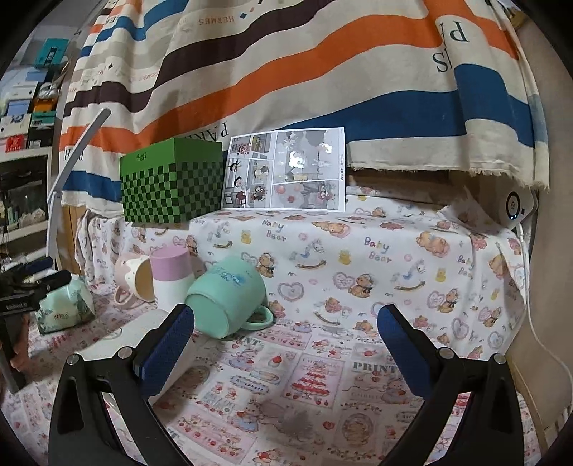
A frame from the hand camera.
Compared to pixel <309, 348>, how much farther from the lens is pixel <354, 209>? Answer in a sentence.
The depth gap between pixel <309, 348> and the farther pixel <354, 209> is 3.6 inches.
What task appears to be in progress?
The gripper appears to be approaching the mugs and other items on the cloth, possibly to pick one up.
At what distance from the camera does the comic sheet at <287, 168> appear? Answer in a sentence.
Along the camera's viewing axis, the comic sheet at <287, 168> is 14.9 inches out.
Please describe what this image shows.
Two dark gripper fingers extend over a surface covered with a teddy-bear-patterned cloth, on which there are several mugs, a green checkered box and a comic-style printed sheet, with a striped cloth hanging behind.
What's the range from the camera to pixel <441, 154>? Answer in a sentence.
Looking through the camera, pixel <441, 154> is about 8.7 inches away.
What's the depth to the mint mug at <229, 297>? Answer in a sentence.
The depth at the mint mug at <229, 297> is 10.0 inches.
